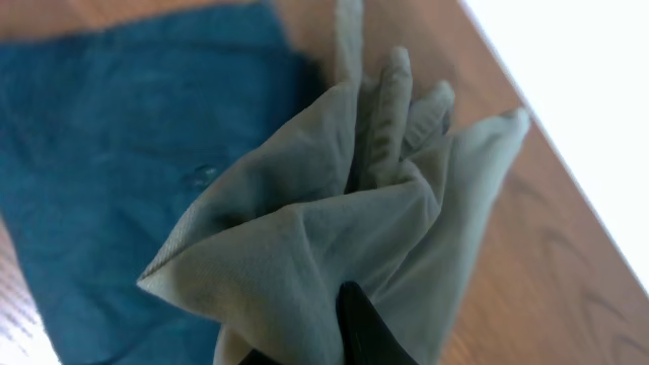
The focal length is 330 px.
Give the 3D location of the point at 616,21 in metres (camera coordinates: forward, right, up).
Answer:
(0.302, 0.267, 0.149)

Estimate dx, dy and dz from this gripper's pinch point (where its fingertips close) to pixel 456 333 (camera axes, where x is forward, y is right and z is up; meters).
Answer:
(0.271, 0.146, -0.134)

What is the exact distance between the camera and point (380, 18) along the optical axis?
0.358m

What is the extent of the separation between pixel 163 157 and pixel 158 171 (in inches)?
0.46

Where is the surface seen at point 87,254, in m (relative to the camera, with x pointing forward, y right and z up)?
(0.221, -0.162, -0.049)

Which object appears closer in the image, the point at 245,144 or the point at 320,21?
the point at 245,144

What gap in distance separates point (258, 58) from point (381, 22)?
15.0 centimetres

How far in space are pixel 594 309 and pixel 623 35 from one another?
14.46 inches

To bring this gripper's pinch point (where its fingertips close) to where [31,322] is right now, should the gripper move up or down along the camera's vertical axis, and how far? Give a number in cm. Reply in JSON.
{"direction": "down", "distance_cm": 5.7}

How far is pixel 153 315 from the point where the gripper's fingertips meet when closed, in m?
0.186

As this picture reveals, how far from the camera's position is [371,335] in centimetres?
6.3

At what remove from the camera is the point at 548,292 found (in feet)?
1.401

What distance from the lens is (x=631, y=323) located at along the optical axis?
1.608ft

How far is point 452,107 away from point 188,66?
285 millimetres

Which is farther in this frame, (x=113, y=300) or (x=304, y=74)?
(x=304, y=74)

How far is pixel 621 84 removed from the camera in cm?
33.2

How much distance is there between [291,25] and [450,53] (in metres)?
0.197

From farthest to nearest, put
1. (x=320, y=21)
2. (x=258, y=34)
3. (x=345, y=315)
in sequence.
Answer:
1. (x=320, y=21)
2. (x=258, y=34)
3. (x=345, y=315)

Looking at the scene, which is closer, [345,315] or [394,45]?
[345,315]

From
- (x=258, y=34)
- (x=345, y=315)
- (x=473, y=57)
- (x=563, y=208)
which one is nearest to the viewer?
(x=345, y=315)

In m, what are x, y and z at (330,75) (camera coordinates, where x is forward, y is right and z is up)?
(0.323, 0.003, 0.106)

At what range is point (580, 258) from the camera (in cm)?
45.7

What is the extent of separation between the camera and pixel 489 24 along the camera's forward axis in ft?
1.252

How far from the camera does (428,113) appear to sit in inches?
14.00

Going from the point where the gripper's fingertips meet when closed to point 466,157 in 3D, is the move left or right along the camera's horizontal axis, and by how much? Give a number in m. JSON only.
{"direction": "right", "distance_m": 0.159}

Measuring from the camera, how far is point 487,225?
39.4 cm

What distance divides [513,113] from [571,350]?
0.327 m
